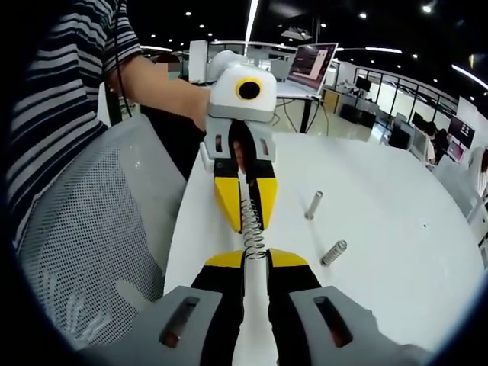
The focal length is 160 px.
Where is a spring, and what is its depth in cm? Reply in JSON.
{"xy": [252, 226], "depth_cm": 12.7}
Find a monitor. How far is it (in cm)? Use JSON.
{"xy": [313, 60], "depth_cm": 51.8}
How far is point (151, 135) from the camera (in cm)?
24.3
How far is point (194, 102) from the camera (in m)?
0.23
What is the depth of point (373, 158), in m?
0.49
